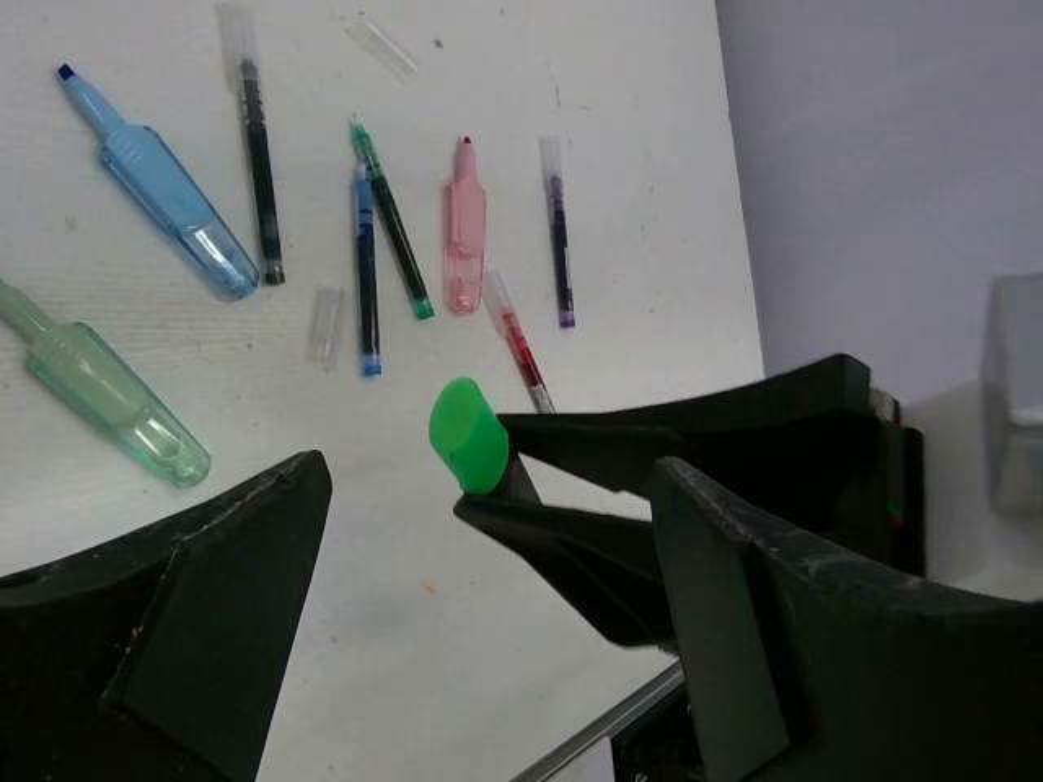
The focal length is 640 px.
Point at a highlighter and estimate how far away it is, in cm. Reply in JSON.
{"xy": [465, 437], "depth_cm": 19.1}
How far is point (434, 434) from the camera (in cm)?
19.4
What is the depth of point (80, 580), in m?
0.075
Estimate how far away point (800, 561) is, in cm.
8.3
